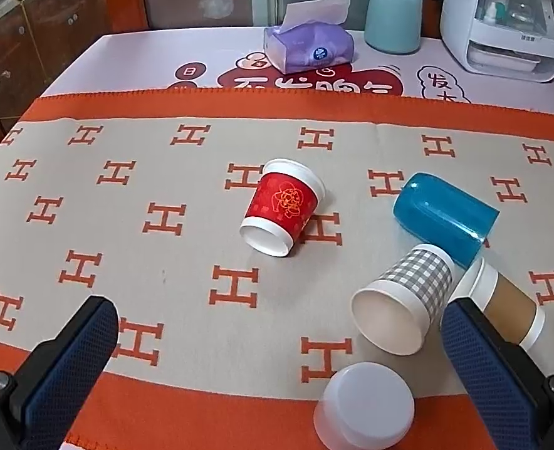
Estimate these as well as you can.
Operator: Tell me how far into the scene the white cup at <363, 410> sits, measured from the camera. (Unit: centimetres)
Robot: 21.3 centimetres
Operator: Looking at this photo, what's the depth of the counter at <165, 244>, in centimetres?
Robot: 40.0 centimetres
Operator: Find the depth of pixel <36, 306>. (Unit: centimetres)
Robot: 34.7 centimetres
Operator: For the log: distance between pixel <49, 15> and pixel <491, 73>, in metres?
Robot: 1.071 metres
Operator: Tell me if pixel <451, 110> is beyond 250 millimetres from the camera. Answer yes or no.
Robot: yes
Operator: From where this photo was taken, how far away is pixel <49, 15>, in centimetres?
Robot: 78.4 centimetres
